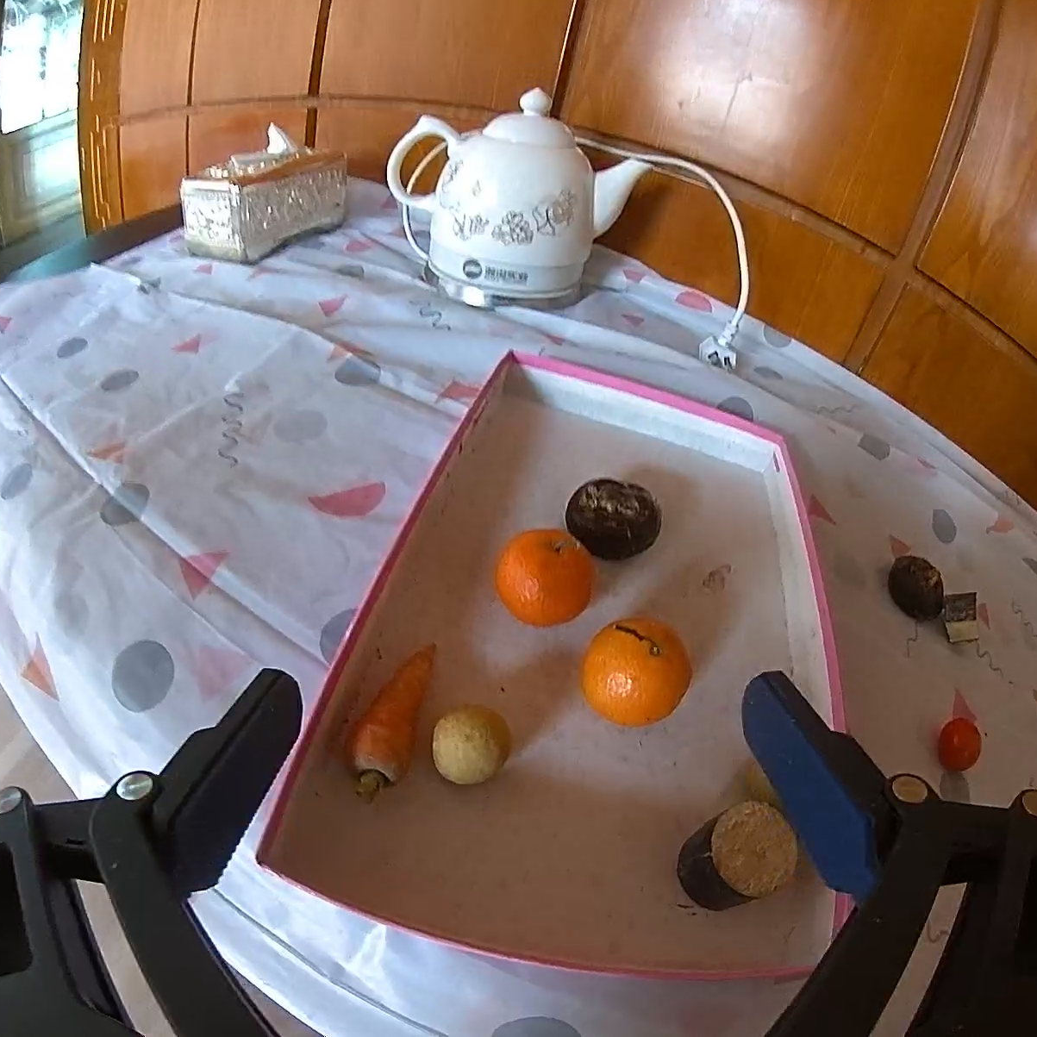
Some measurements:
distance from camera to the dark round fruit near column 613, row 517 in cm? Round it.
=> Its depth is about 24 centimeters.
Nearer to camera: the carrot, or the white electric kettle?
=> It's the carrot.
Of the silver tissue box and the pale round fruit near column 470, row 735, which lies nearer to the camera?
=> It looks like the pale round fruit is nearer.
